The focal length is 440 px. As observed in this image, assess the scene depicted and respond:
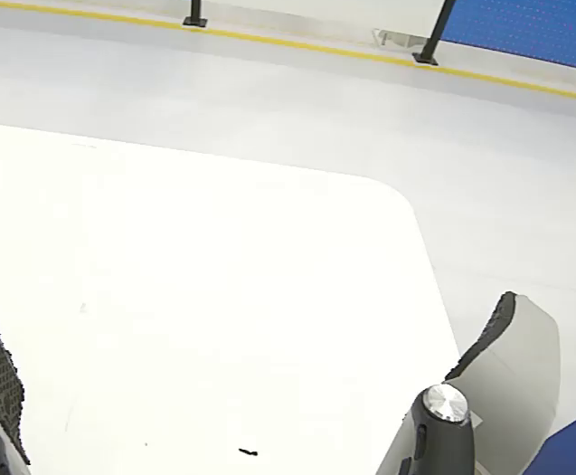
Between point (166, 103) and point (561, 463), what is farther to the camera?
point (166, 103)

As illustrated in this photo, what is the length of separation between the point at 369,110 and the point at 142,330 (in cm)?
202.3

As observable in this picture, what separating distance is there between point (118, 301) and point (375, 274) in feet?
0.74

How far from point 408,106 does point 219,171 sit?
2010 millimetres

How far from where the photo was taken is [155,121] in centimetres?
176.6

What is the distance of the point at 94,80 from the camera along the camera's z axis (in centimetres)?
192.3

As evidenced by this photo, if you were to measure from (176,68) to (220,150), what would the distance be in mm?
700

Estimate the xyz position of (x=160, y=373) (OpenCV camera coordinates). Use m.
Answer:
(-0.092, 0.096, 0.294)

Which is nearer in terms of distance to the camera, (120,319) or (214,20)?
(120,319)

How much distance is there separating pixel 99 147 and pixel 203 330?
0.26m

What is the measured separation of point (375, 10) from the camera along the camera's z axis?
2603 mm

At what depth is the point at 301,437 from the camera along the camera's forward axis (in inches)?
10.99

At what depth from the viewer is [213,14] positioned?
2.58 metres

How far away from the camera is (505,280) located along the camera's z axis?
4.837 feet

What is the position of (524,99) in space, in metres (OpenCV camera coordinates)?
(1.348, -0.789, 2.646)

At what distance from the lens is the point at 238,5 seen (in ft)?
8.40

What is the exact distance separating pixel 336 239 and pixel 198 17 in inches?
100.05

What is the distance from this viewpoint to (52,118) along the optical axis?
1.66 meters

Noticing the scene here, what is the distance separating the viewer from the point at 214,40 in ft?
8.01

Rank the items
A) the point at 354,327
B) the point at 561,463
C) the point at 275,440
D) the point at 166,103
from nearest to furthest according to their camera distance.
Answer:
the point at 275,440 → the point at 354,327 → the point at 561,463 → the point at 166,103

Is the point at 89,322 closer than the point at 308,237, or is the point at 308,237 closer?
the point at 89,322

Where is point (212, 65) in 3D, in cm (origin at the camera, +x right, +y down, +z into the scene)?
(-39.4, -85.0, 221.8)

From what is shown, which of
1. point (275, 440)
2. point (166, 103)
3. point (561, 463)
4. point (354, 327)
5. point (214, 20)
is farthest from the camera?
point (214, 20)
